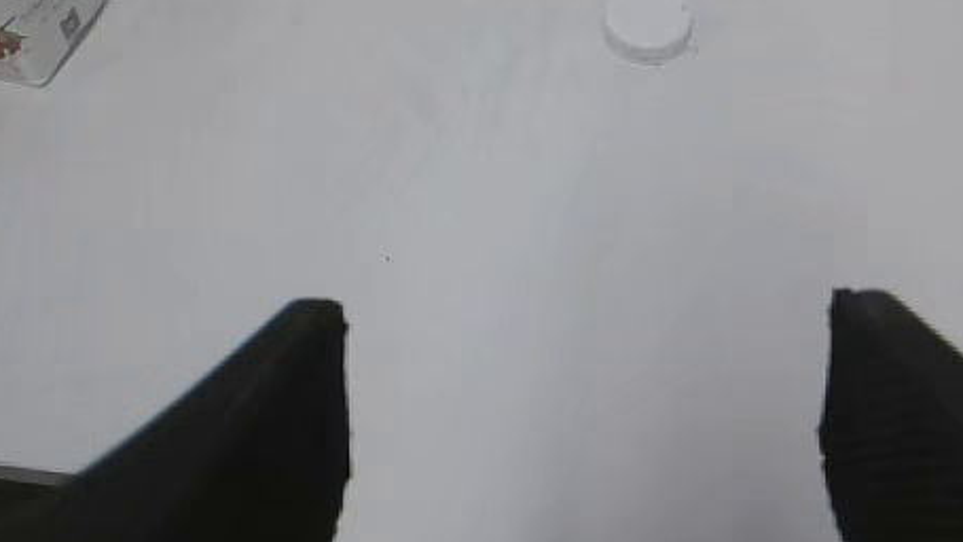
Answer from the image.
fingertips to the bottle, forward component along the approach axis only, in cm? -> Around 30.4 centimetres forward.
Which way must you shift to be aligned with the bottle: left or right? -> Left.
